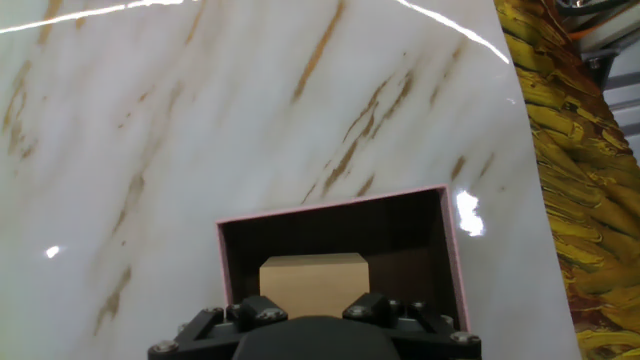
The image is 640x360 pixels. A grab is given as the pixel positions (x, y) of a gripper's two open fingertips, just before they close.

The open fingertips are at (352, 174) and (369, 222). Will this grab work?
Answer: Yes

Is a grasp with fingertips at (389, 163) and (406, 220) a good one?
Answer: Yes

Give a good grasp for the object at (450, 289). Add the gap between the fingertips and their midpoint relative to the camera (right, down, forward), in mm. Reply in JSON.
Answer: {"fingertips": [[327, 185], [332, 221]], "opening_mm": 25, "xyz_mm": [5, 18, 304]}

